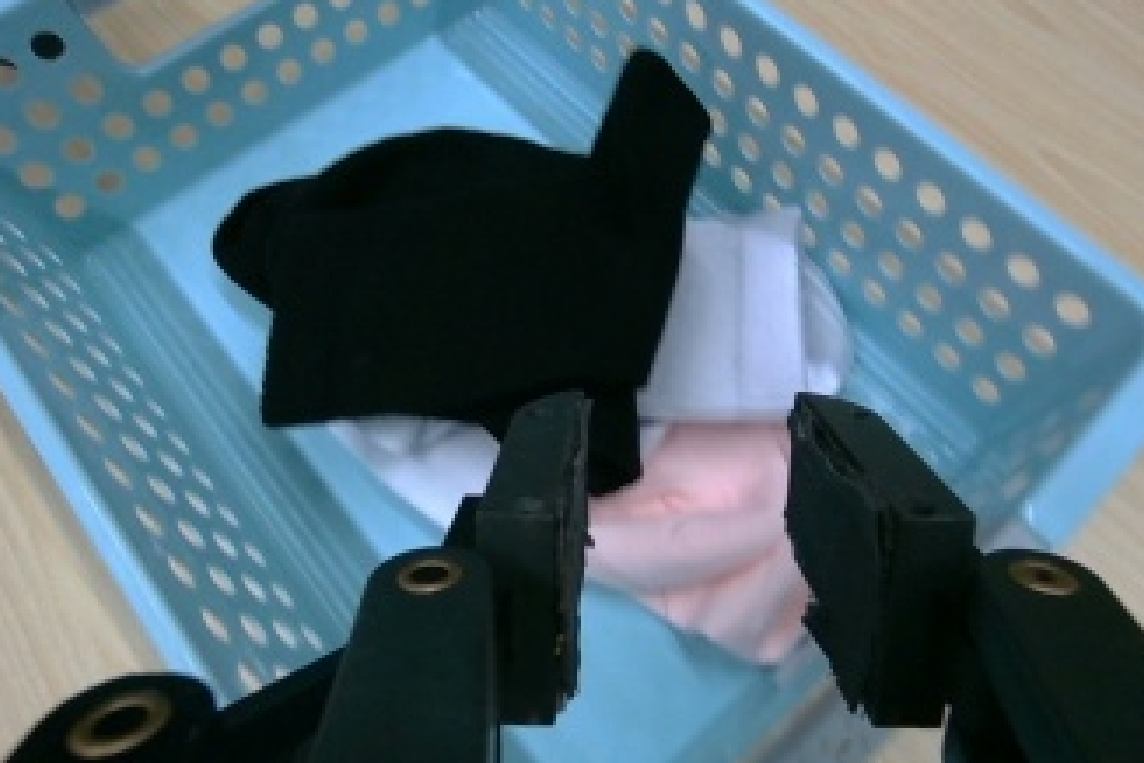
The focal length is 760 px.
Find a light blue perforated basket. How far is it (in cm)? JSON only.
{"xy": [68, 166], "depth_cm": 25.3}
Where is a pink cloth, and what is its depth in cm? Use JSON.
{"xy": [690, 551], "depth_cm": 21.6}
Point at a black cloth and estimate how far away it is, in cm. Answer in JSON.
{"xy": [460, 267], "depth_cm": 23.0}
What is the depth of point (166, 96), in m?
0.258
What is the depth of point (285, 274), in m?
0.235
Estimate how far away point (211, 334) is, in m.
0.265
